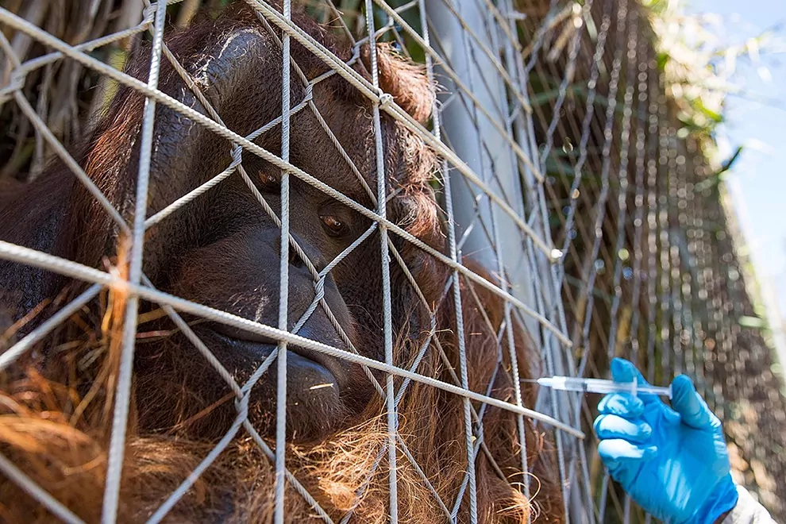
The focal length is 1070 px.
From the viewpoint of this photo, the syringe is 87.8 cm away.
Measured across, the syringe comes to 1.1 cm.
